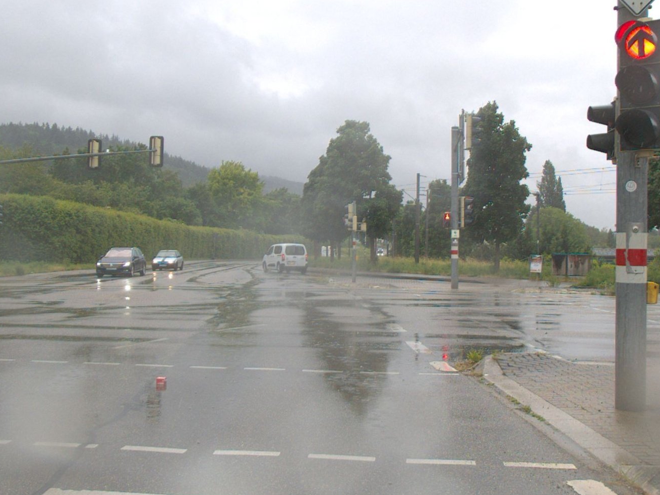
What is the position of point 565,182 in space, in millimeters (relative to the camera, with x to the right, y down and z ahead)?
(2253, -590, 7846)

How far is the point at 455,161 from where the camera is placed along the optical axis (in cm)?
3198

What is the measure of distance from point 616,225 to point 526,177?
39.9 m

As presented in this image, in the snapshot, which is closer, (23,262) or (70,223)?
(23,262)

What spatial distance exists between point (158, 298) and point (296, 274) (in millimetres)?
27300

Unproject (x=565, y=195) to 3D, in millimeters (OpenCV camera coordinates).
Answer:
(2265, -480, 7896)

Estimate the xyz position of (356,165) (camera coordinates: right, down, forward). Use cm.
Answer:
(181, -525, 5484)

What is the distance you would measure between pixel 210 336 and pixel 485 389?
5716mm

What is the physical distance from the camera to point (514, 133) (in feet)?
146

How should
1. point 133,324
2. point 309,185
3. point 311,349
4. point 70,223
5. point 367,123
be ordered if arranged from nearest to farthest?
1. point 311,349
2. point 133,324
3. point 70,223
4. point 367,123
5. point 309,185

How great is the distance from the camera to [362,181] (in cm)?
5248

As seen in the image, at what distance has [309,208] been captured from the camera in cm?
6382

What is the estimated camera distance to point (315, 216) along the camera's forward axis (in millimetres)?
63885

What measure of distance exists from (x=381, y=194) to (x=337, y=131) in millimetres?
5113

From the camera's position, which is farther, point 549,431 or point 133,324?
point 133,324

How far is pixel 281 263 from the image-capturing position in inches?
1990

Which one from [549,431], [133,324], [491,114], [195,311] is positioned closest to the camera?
[549,431]

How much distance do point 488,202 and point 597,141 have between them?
130 feet

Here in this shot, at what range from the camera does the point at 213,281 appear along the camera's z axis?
114 feet

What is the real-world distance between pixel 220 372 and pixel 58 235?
143ft

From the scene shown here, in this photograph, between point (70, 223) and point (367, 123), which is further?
point (367, 123)

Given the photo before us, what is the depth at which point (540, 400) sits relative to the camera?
8111 mm

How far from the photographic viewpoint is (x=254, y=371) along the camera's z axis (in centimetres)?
971
